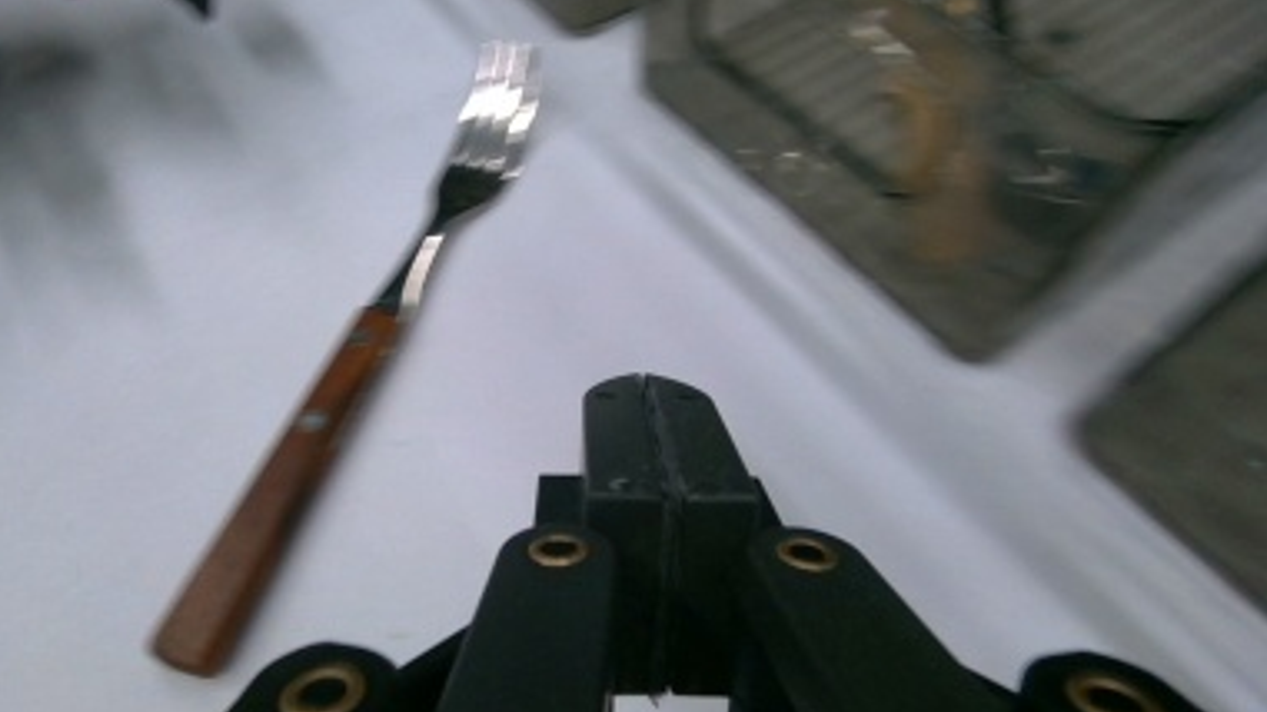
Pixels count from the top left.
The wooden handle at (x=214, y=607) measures 1.4 cm across.
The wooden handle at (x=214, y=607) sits 15.9 cm from the camera.
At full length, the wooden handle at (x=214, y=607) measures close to 9.6 cm.
